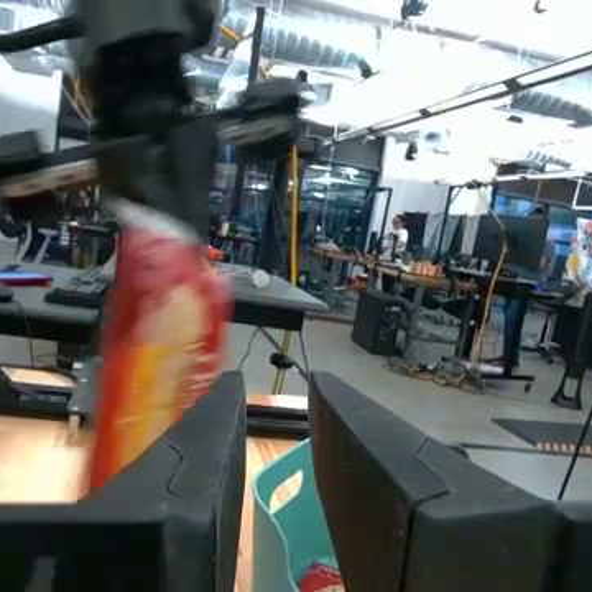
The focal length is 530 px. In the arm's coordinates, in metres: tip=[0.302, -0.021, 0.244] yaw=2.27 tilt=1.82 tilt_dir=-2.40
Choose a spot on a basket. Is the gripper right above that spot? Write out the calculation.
Basket: pixel (298, 531)
Spot straight below the gripper: below the picture
Error right in the picture ≈ 0.083 m
Error up in the picture ≈ 0.310 m
Picture right, in the arm's axes = (cos(yaw), sin(yaw)) = (cos(2.27), sin(2.27)) = (-0.644, 0.765)
Picture up, in the arm's axes = (-sin(yaw), cos(yaw)) = (-0.765, -0.644)
Move = error right × picture right + error up × picture up = 0.083 × (-0.644, 0.765) + 0.310 × (-0.765, -0.644) = (-0.291, -0.136) m
Target = tip + move = (0.302, -0.021) + (-0.291, -0.136) = (0.011, -0.157) m
Distance to move = √((-0.291)² + (-0.136)²) = 0.321 m
Lined up (within 0.02 m)? 0.321 ≥ 0.02, so no
